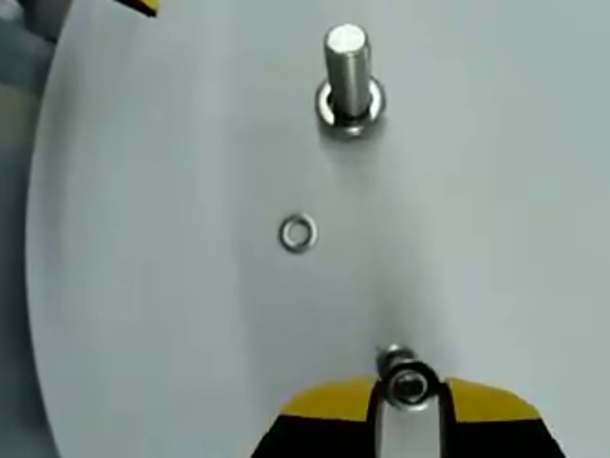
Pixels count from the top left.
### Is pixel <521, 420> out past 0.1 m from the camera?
no

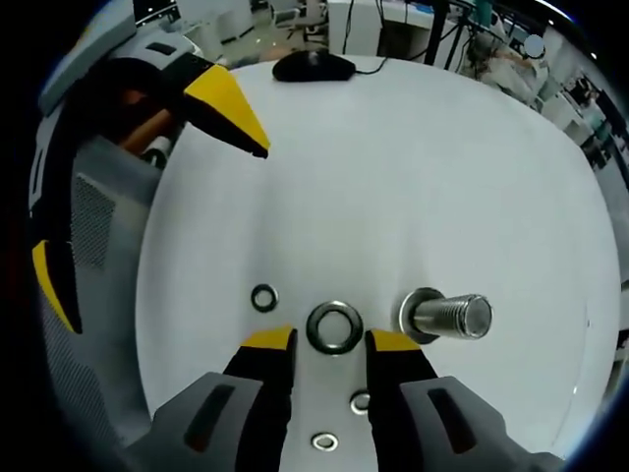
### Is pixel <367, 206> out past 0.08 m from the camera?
yes

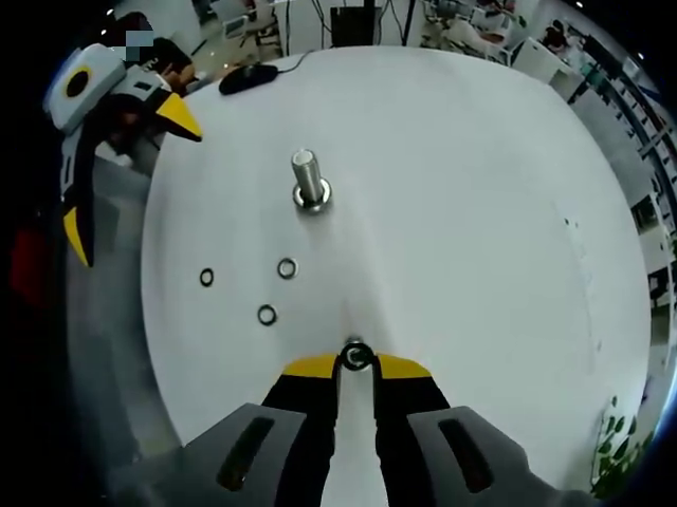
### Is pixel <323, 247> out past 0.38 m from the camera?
no

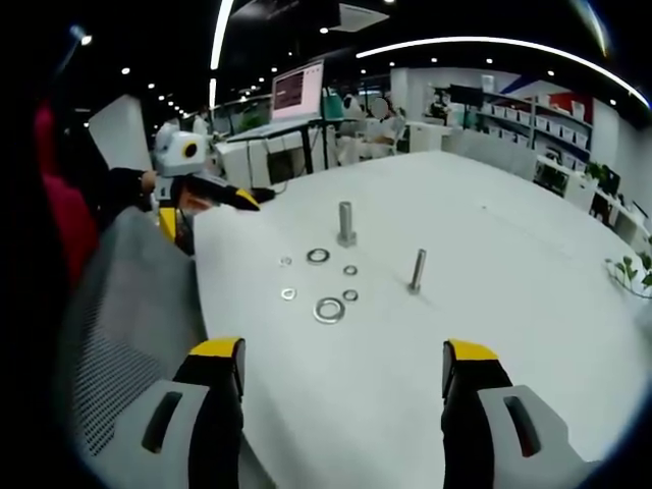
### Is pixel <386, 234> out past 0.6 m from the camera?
no

